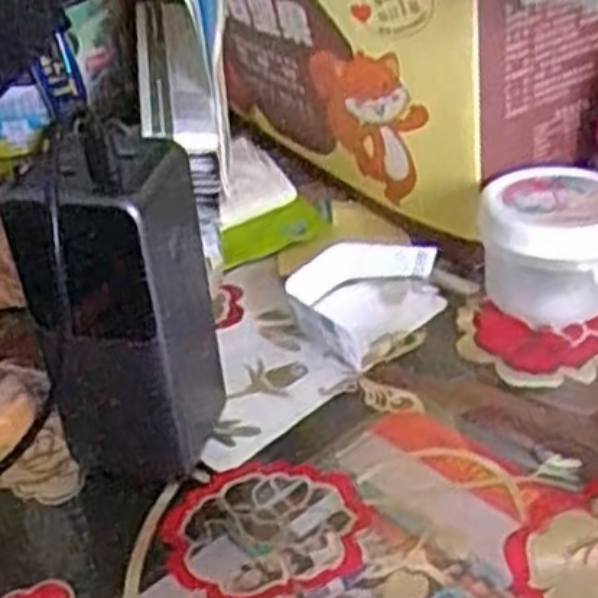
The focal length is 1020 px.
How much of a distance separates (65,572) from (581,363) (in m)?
0.232

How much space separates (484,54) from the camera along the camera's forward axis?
1.496 ft

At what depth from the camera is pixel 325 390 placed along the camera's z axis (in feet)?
1.449

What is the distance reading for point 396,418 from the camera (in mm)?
424

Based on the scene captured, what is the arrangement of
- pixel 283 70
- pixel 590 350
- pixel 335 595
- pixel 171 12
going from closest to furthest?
1. pixel 335 595
2. pixel 590 350
3. pixel 283 70
4. pixel 171 12

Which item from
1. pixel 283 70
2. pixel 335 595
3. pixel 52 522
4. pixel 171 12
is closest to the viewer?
pixel 335 595

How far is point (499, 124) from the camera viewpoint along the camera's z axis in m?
0.474

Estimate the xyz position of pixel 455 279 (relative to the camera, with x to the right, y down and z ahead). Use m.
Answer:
(0.075, -0.009, 0.497)

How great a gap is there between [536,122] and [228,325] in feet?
0.562

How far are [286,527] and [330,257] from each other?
145 mm

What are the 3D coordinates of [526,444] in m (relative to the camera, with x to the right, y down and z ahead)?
(0.089, 0.057, 0.405)

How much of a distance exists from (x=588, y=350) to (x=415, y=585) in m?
0.151

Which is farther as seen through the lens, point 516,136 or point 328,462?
point 516,136

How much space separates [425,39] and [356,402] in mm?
163

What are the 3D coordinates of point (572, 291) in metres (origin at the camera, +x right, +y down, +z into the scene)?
(0.121, -0.003, 0.458)

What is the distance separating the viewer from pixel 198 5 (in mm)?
501

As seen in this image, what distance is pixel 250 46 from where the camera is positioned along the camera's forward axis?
54.3 centimetres

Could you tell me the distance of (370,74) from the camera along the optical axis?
0.481 metres

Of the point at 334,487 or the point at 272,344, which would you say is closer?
the point at 334,487

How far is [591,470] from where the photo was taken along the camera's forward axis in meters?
0.393

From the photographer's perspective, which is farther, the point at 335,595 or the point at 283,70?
the point at 283,70

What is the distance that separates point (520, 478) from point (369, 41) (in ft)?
0.683

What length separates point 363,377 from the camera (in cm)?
44.5
